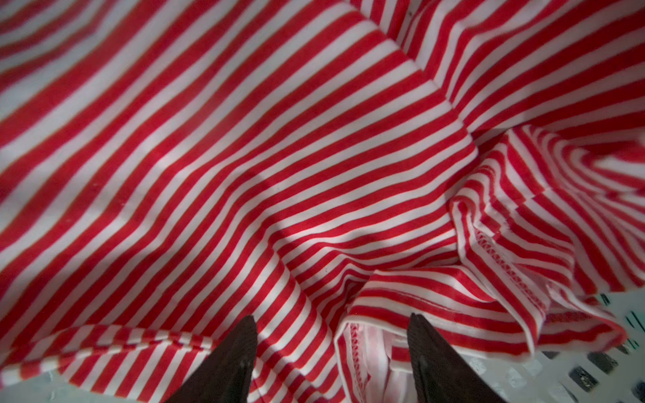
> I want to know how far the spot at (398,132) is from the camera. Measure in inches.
approximately 4.0 in
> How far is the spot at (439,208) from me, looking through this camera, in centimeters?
approximately 10.9 cm
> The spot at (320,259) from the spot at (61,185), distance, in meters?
approximately 0.114 m
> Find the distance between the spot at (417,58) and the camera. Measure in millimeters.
approximately 95 mm
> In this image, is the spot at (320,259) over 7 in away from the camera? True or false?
false
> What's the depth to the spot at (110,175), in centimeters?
approximately 9.6 cm
